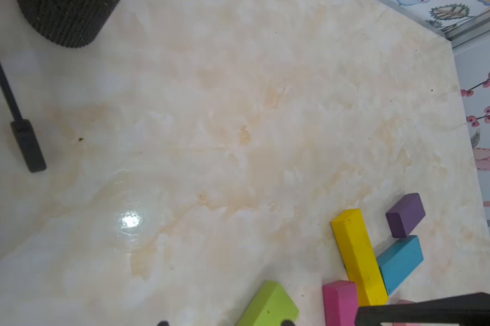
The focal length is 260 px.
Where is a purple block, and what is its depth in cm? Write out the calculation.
Pixel: (405, 214)
Endpoints: (394, 204), (416, 226)
Span in pixels = sqrt((416 - 394)^2 + (226 - 204)^2) = 31 px
Real span: about 3.5 cm
Distance = focal length * real span / span in pixels = 260 * 3.5 / 31 = 29.4 cm
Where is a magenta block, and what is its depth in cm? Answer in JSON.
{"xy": [341, 320], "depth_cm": 21.6}
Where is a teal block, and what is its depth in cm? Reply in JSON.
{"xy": [401, 263], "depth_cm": 27.9}
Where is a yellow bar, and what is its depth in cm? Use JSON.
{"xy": [357, 257], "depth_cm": 23.9}
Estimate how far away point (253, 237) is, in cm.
19.8
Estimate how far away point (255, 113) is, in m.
0.21
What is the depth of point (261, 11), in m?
0.23
